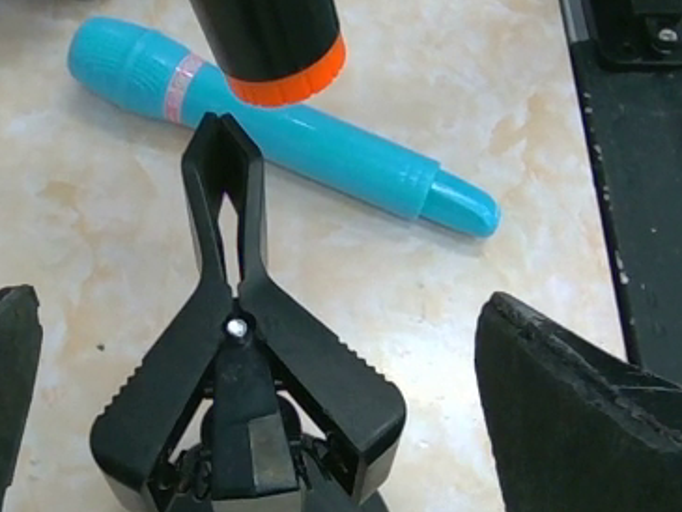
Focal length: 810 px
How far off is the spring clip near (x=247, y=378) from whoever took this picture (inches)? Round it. 5 inches
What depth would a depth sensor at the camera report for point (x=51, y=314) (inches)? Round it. 15 inches
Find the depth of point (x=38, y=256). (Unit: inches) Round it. 15 inches
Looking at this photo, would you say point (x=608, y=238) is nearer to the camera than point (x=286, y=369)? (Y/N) N
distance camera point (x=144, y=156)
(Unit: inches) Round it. 17 inches
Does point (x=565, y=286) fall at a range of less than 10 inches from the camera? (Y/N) N
